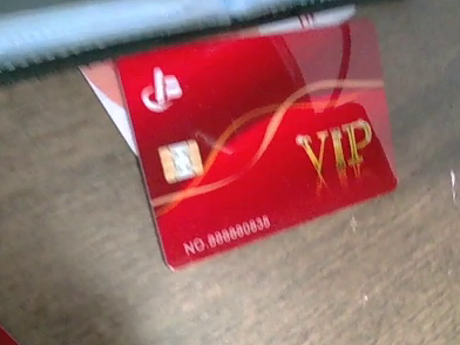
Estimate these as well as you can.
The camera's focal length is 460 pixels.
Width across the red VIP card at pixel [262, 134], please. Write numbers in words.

Fifty-three millimetres

